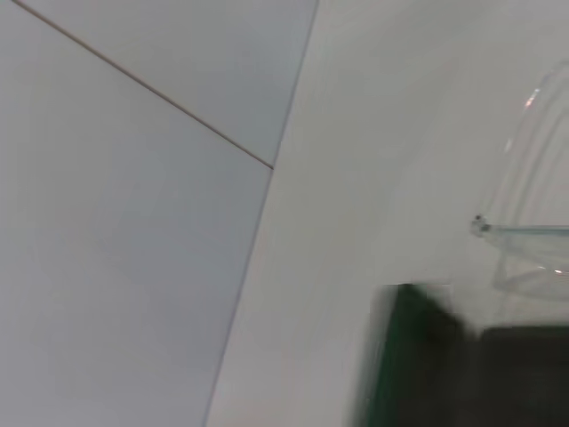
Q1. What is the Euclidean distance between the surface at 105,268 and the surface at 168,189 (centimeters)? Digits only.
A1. 9.0

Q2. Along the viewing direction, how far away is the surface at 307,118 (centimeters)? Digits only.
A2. 55.3

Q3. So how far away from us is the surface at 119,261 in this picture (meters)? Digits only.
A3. 0.420

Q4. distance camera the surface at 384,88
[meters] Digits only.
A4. 0.472

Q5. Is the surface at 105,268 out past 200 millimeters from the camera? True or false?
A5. True.

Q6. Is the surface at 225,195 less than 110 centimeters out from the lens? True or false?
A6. True.

